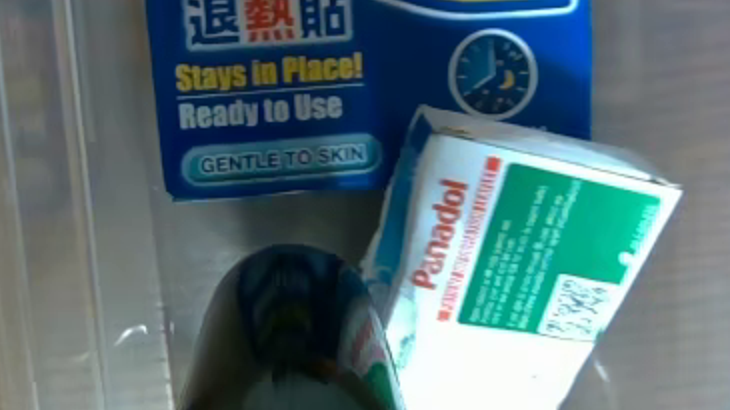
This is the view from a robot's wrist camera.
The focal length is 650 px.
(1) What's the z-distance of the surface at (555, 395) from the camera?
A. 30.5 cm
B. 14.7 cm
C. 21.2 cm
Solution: B.
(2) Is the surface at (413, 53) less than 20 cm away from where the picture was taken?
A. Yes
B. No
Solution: A.
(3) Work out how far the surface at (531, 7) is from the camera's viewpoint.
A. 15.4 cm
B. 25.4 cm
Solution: A.
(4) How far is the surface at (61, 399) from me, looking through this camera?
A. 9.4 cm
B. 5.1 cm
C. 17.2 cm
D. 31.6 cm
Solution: C.
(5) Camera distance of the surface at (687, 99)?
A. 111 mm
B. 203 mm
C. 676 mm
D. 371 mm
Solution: B.
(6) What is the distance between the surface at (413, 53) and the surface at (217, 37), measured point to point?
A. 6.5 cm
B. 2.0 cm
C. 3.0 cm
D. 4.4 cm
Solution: D.
